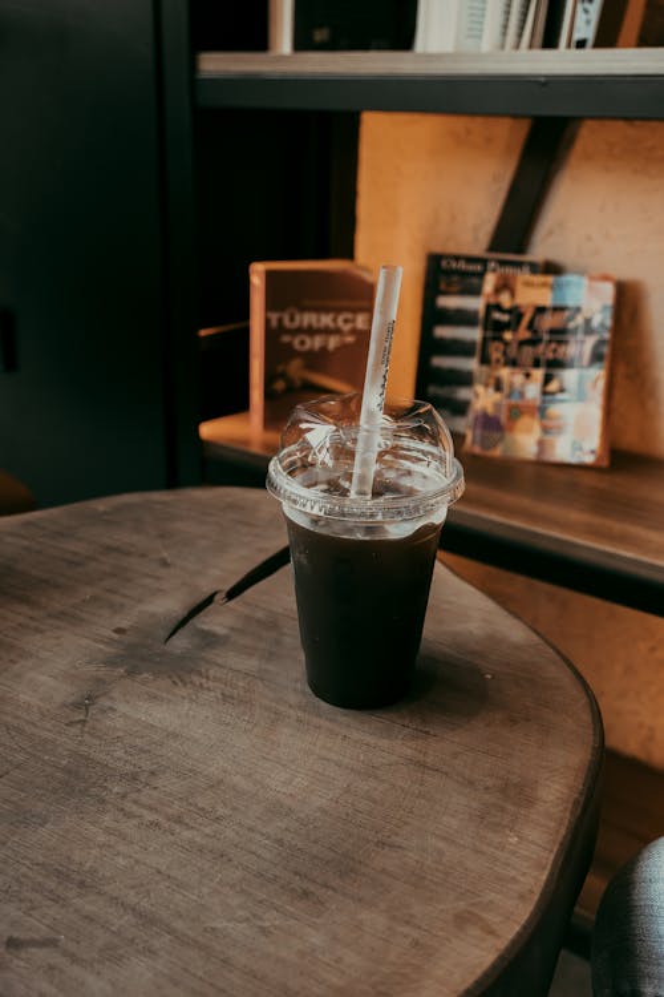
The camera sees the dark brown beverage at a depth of 29.3 in.
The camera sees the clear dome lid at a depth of 30.3 in.
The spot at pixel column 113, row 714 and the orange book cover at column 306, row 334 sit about 27.2 in from each other.
